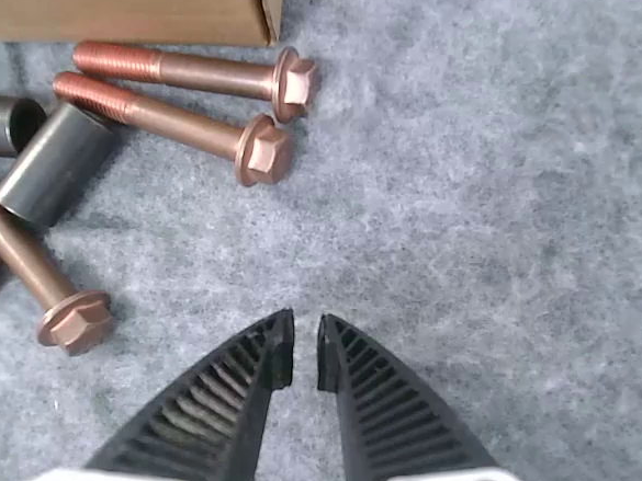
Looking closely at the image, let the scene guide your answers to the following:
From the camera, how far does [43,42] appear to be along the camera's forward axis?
6.42 inches

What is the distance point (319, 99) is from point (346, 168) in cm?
2.3

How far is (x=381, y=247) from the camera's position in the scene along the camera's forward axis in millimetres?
143

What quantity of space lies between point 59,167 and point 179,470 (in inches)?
3.90

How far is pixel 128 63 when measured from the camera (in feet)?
0.492

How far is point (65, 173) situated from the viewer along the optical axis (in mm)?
143

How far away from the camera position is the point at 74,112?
0.142m

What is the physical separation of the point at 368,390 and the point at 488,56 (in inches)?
4.16

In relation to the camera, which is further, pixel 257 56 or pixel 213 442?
pixel 257 56

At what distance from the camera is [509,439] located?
13.1 centimetres

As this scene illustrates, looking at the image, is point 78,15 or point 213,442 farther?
point 78,15

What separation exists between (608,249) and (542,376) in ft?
0.131

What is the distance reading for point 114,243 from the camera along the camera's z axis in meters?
0.150

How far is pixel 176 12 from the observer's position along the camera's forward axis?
0.137 metres

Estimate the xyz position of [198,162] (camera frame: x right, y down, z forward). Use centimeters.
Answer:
(-3.8, -2.4, 15.3)

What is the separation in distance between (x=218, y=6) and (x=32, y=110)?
0.215 feet

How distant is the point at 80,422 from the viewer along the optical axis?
144 millimetres

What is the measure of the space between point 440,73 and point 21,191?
12.4 centimetres

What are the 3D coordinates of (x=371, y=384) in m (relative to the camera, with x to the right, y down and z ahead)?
(0.011, 0.030, 0.103)

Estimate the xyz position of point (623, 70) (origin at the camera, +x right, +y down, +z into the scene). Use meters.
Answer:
(0.088, -0.049, 0.142)
